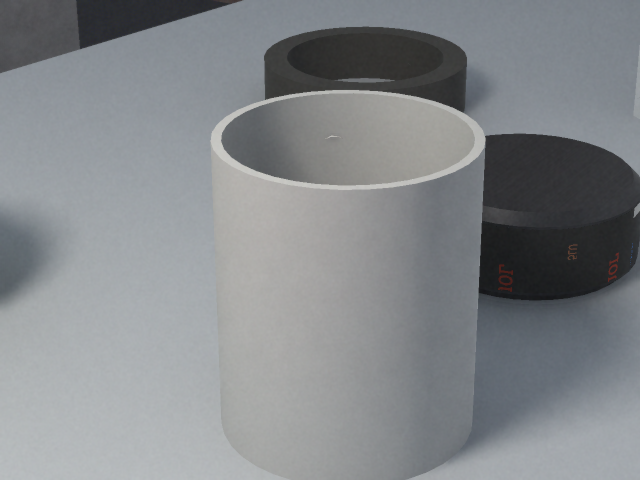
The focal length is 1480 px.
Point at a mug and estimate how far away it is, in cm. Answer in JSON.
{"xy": [347, 282], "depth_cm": 40.1}
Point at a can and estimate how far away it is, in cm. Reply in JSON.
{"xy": [555, 217], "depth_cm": 52.0}
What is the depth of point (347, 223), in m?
0.39
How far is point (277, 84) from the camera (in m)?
0.69
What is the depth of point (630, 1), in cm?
88.4
